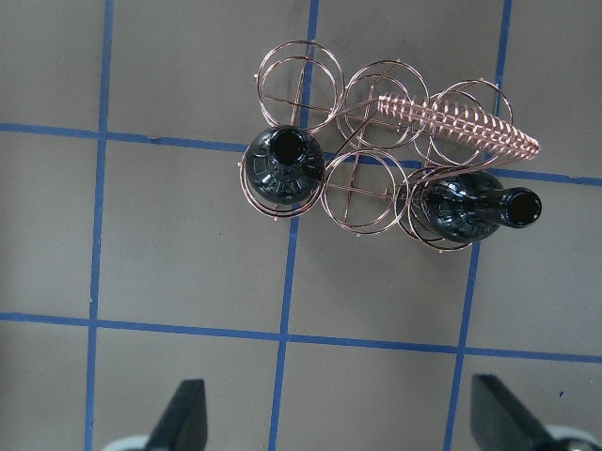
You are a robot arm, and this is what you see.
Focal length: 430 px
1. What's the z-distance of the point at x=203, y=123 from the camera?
533 millimeters.
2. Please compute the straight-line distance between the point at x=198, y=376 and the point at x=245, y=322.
95 millimeters.
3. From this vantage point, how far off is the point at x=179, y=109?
530 millimeters.
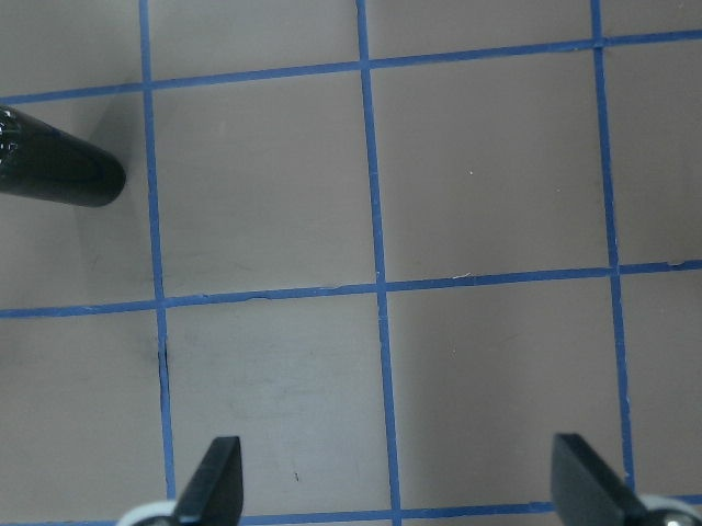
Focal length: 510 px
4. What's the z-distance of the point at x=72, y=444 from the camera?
556 millimeters.
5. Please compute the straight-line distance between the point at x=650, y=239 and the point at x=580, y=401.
182 millimeters.
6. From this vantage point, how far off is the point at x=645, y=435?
516 millimeters.
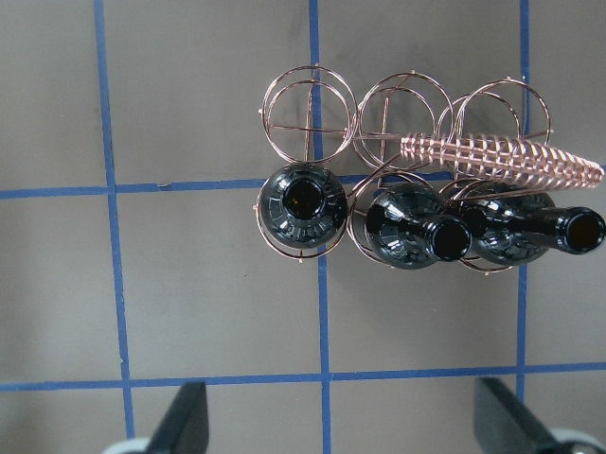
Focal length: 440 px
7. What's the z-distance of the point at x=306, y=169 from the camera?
351 millimeters.
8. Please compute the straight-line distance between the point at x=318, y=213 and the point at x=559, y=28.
417 millimeters.
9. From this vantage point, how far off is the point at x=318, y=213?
259 millimeters.
